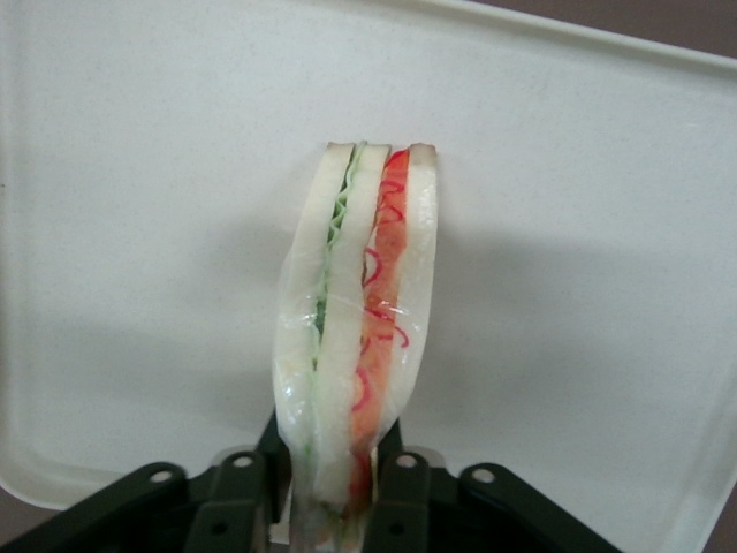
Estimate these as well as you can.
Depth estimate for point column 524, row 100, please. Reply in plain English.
I'd say 18.7 cm.
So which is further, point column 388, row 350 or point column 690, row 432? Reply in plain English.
Point column 690, row 432, I'd say.
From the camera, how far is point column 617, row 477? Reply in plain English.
Roughly 23.7 cm from the viewpoint.
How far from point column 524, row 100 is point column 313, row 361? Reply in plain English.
Around 14.0 cm.
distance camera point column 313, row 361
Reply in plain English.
Somewhere near 12.9 cm.
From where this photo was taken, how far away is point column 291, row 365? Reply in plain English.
13.0 cm.
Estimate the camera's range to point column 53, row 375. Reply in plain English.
22.2 cm.
